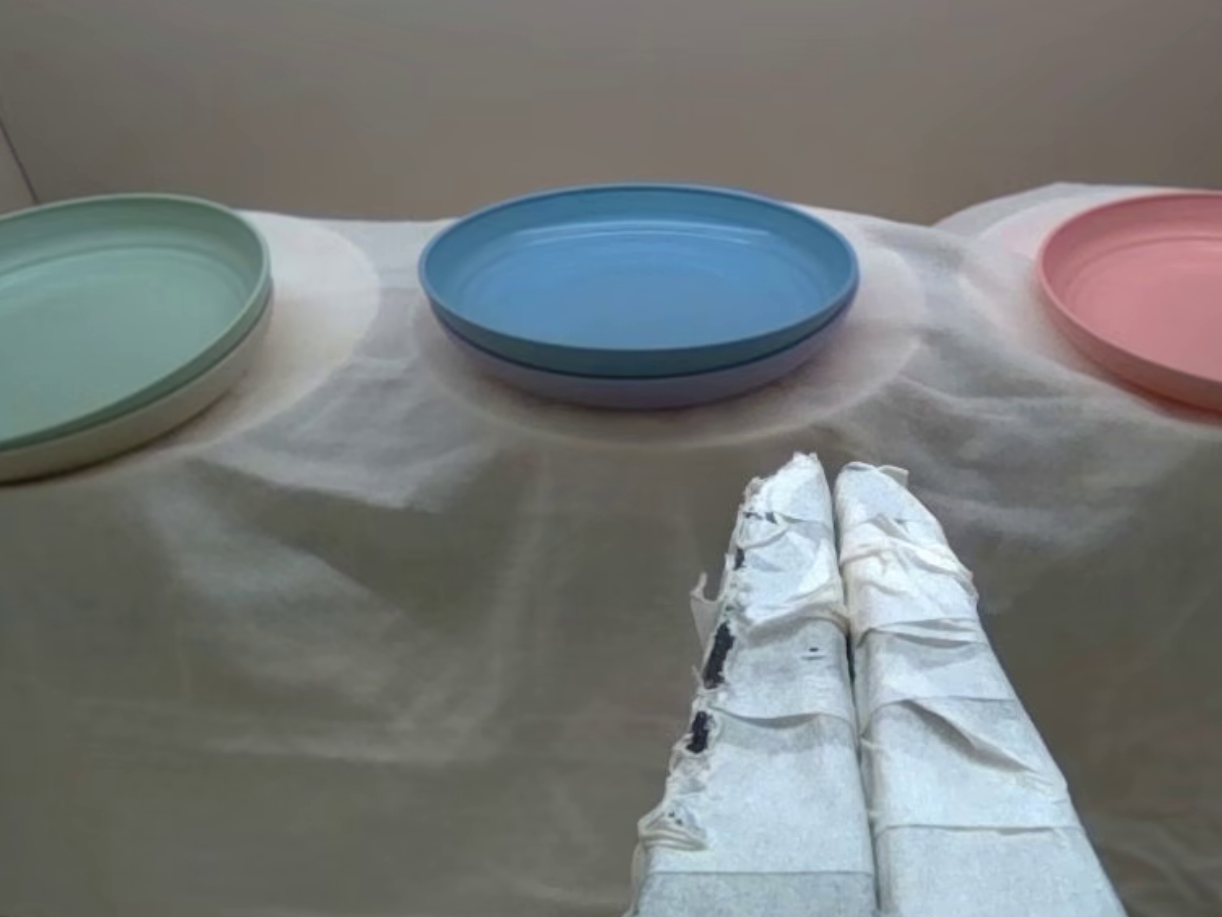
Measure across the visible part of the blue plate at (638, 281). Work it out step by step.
Real size: about 19.3 cm
Endpoints: (421, 281), (857, 281)
Size in pixels = 857 - 421 = 436 px
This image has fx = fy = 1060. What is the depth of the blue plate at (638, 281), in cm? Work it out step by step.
Distance = focal length * real size / size in pixels = 1060 * 19.3 / 436 = 46.9 cm
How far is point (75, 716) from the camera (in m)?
0.408
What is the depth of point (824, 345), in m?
0.456
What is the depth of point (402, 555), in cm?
41.4
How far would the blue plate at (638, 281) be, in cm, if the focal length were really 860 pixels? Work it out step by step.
Distance = focal length * real size / size in pixels = 860 * 19.3 / 436 = 38.1 cm
